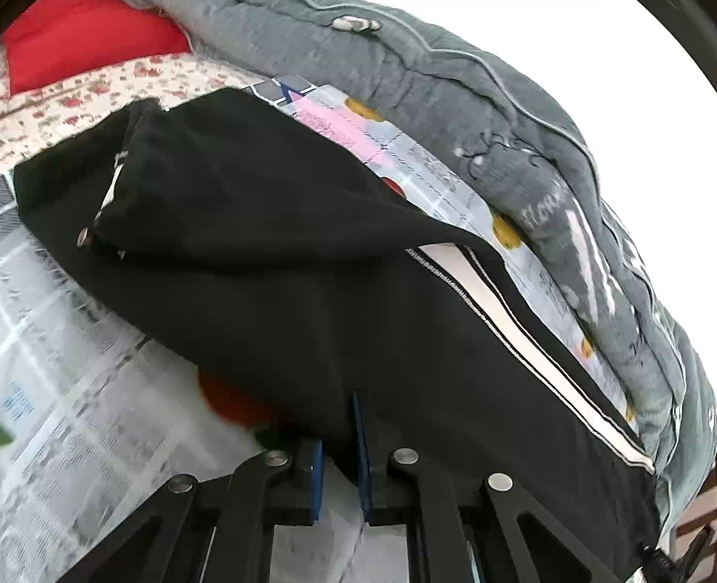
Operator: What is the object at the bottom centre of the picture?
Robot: It is a black robot gripper with two jaws.
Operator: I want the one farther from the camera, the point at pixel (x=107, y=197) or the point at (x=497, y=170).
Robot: the point at (x=497, y=170)
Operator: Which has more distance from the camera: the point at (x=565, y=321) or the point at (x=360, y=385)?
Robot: the point at (x=565, y=321)
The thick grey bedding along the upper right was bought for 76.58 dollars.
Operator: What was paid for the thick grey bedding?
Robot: The thick grey bedding was bought for 76.58 dollars.
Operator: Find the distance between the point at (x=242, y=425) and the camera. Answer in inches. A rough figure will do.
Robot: 4 in
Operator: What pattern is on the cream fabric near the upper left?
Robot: A small red floral print.
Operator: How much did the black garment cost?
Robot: I can't tell the price of the black garment from the photo.
